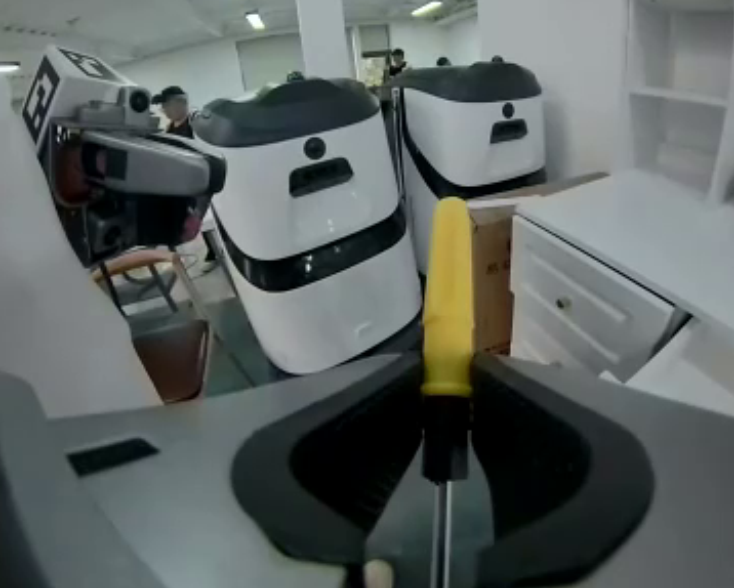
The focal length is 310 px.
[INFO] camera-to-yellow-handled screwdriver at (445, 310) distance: 12 centimeters.
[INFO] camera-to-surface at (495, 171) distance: 92 centimeters.
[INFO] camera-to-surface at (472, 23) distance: 295 centimeters.
